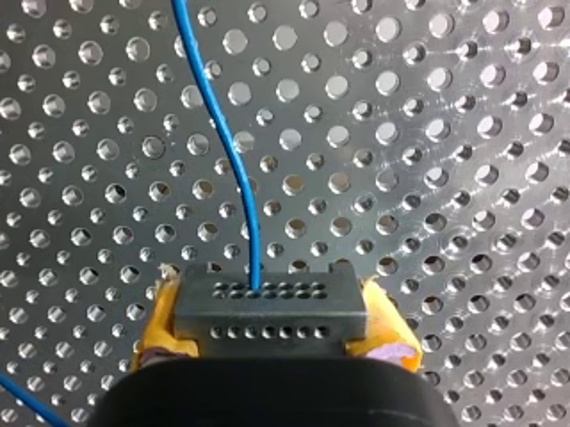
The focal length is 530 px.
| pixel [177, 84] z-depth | 22.3 cm |
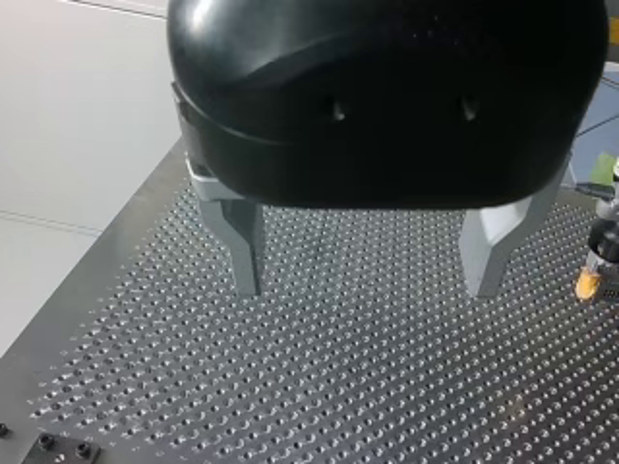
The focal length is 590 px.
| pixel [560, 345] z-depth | 66.9 cm |
